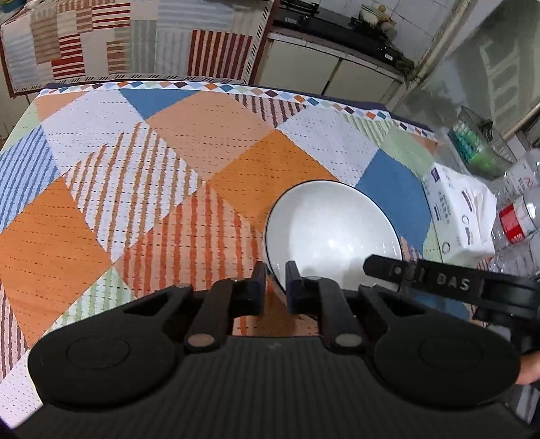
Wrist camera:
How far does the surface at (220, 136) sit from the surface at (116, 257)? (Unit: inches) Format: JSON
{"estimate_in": 7.0}

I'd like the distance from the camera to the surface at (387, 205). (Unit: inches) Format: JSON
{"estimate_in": 11.9}

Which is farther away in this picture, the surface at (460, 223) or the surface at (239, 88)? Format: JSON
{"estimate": "surface at (239, 88)"}

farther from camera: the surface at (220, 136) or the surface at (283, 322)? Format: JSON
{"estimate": "surface at (220, 136)"}

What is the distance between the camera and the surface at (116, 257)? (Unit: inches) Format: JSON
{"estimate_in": 7.3}

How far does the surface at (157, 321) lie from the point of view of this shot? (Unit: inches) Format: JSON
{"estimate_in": 2.5}

